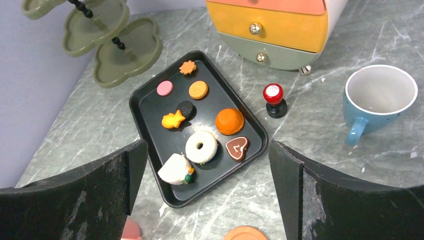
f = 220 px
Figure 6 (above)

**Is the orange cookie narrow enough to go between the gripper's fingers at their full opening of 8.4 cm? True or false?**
True.

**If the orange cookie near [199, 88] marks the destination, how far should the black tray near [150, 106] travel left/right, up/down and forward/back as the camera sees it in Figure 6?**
Right by 13.2 cm; up by 4.0 cm; back by 4.7 cm.

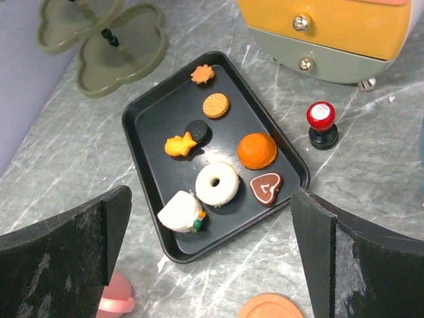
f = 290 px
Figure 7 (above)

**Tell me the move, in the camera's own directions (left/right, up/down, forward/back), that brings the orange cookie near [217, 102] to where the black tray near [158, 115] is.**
Left by 11.6 cm; down by 1.6 cm; forward by 5.4 cm.

